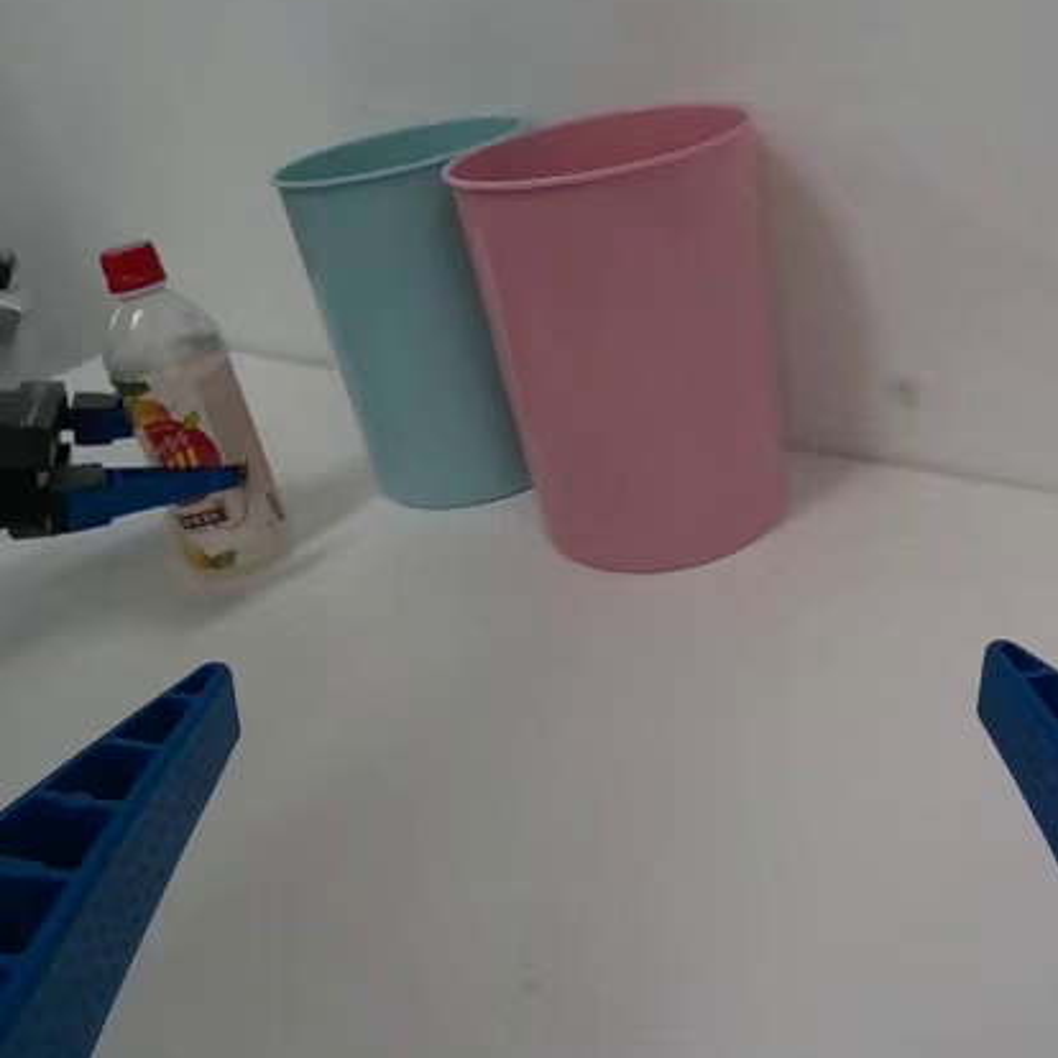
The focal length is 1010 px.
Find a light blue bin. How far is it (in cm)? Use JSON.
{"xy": [412, 313], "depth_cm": 59.0}
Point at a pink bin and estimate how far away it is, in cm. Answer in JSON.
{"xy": [637, 341], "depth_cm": 48.5}
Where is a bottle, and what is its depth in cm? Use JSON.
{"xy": [192, 428], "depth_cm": 58.6}
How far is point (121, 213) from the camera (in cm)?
104.1
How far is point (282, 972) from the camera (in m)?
0.359
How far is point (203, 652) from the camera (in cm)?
55.2
